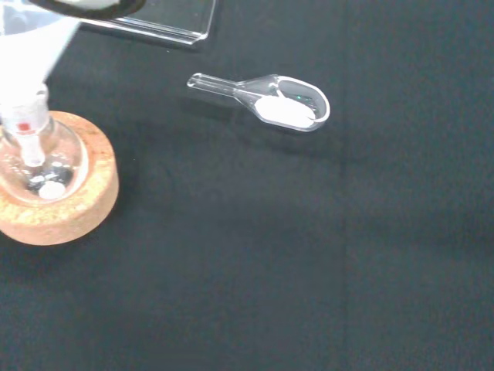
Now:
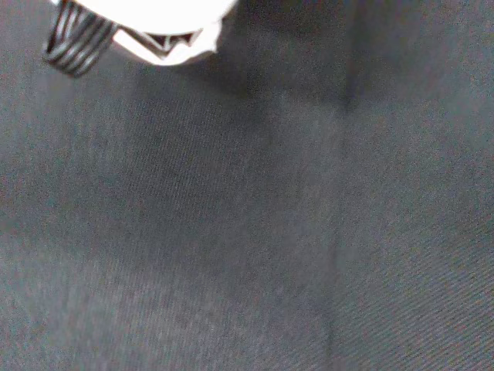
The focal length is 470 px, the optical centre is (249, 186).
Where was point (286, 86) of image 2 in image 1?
[321, 167]
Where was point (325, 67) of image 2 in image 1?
[334, 160]
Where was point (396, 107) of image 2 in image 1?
[360, 176]
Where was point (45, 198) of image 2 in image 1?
[247, 208]
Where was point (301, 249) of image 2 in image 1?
[332, 225]
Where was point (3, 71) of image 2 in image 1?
[222, 162]
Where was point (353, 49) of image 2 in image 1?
[344, 153]
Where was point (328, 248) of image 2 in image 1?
[340, 225]
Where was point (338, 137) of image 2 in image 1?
[341, 187]
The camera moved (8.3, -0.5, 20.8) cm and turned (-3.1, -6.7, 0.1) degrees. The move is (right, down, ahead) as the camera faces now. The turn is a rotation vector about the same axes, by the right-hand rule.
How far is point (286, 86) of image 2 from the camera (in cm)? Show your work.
Same point in image 1: (321, 167)
Lens distortion: small
Corrected for the turn = (321, 167) rotated by (3.1, 6.7, -0.1) degrees = (379, 140)
Shift in x = 379 - 286 = 93 px
Pixels from centre = 379 - 249 = 130 px
Depth = (focal length * move right - pixels from centre * move ahead) / shift = (470 * 8.3 - 130 * 20.8) / 93 = (3901 - 2704) / 93 = 1197 / 93 = 12.9 cm
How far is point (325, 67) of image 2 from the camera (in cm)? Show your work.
Same point in image 1: (334, 160)
Lens distortion: small
Corrected for the turn = (334, 160) rotated by (3.1, 6.7, -0.1) degrees = (393, 133)
Shift in x = 393 - 325 = 68 px
Pixels from centre = 393 - 249 = 144 px
Depth = (focal length * move right - pixels from centre * move ahead) / shift = (470 * 8.3 - 144 * 20.8) / 68 = (3901 - 2995.2) / 68 = 905.8 / 68 = 13.3 cm
